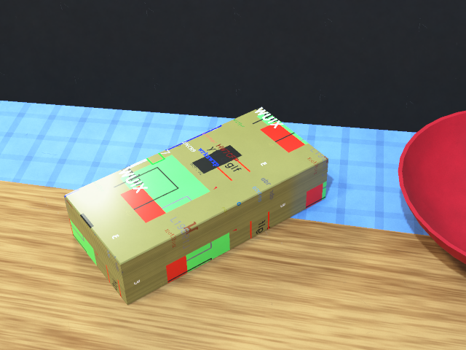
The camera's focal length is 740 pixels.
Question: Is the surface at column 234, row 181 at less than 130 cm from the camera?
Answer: Yes.

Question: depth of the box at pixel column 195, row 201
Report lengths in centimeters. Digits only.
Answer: 53.6

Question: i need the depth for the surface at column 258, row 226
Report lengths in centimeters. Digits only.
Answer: 56.3

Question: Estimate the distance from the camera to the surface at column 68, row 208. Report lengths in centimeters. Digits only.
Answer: 54.8

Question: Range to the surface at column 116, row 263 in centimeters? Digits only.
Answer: 49.8

